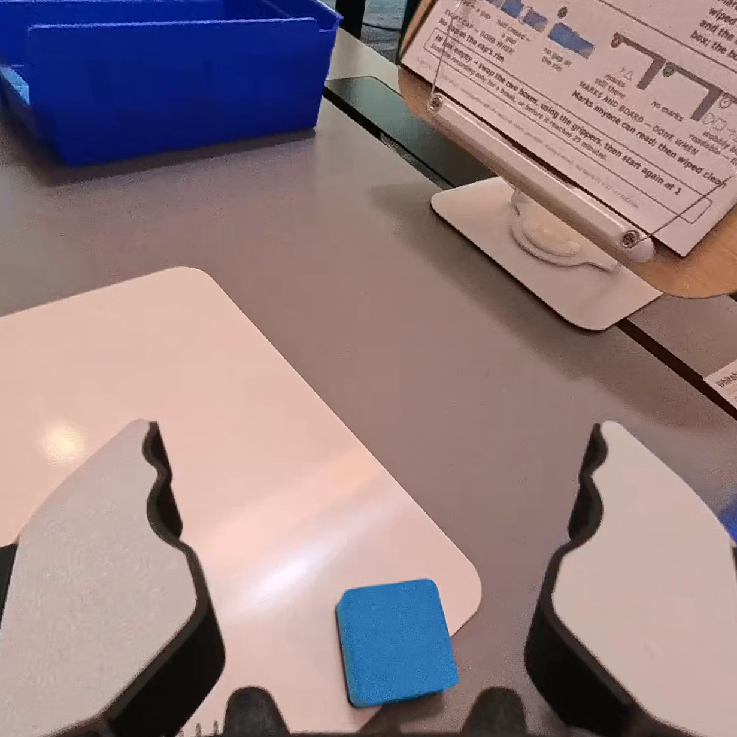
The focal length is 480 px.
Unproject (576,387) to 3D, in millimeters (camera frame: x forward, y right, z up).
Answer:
(387, 169, -19)

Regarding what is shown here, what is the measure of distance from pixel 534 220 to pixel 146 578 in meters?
0.535

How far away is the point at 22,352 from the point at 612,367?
0.435 m

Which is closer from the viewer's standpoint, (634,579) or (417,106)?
(634,579)

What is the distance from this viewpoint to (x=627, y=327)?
457mm

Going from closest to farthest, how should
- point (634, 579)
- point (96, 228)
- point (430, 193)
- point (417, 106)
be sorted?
point (634, 579), point (96, 228), point (417, 106), point (430, 193)

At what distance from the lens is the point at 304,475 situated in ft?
0.929

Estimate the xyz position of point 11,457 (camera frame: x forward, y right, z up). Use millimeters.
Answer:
(257, -191, -50)

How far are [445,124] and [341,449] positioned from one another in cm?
27.9

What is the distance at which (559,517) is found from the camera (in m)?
0.299

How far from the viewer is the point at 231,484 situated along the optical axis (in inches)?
10.65

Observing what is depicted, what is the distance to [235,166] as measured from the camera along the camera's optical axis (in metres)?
0.505

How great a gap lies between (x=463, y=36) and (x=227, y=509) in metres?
0.402

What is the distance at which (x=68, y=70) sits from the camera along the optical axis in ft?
1.298

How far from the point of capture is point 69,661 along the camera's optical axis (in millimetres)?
60

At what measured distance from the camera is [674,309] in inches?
19.40

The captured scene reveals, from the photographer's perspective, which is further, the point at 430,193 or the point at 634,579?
the point at 430,193
